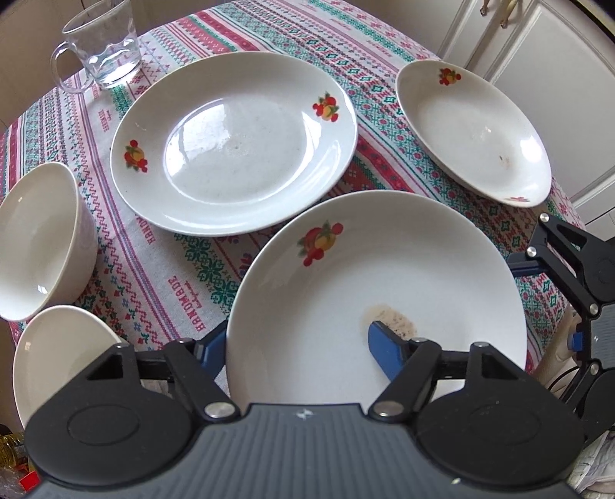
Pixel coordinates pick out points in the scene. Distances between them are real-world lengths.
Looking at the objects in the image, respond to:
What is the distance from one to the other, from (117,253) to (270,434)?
179 mm

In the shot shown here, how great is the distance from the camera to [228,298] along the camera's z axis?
0.566ft

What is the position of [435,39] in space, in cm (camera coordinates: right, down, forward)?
(39.1, -65.2, 59.8)

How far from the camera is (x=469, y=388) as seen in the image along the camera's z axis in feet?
0.198

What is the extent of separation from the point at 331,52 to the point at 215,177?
206 mm

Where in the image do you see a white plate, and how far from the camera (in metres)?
[404, 269], 0.164 metres

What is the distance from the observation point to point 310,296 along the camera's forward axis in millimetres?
157

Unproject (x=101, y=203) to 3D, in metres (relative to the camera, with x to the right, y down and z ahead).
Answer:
(-0.161, -0.044, 0.183)

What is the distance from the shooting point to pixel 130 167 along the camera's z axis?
16.9 centimetres

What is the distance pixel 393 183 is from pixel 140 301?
0.201 metres

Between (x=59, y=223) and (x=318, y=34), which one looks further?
(x=318, y=34)

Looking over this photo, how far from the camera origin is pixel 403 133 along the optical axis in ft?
0.738

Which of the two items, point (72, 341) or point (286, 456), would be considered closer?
point (286, 456)

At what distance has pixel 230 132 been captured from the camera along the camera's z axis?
209 millimetres

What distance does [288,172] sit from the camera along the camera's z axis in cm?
20.0

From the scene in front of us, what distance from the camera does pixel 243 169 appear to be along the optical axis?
19.9 cm

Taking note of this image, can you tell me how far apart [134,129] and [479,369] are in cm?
25.3

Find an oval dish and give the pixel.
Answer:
[473, 131]
